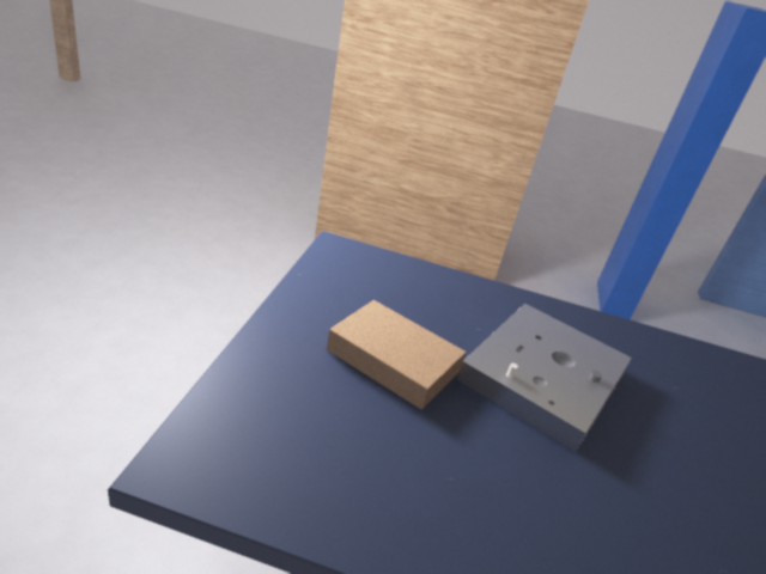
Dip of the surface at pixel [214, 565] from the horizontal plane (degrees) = 0°
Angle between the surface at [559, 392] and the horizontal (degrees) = 0°
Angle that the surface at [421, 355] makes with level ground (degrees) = 0°
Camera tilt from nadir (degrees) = 57°
